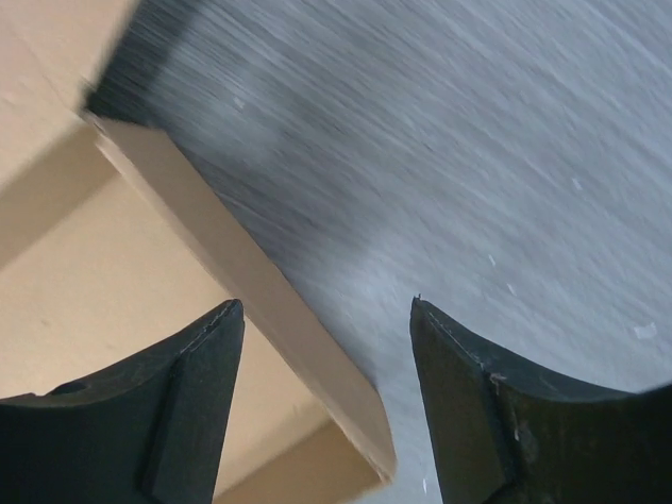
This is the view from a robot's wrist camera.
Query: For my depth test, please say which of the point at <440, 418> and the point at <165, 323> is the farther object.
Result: The point at <165, 323>
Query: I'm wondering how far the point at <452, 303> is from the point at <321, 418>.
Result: Roughly 10.1 centimeters
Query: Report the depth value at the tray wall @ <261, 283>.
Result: Roughly 18.1 centimeters
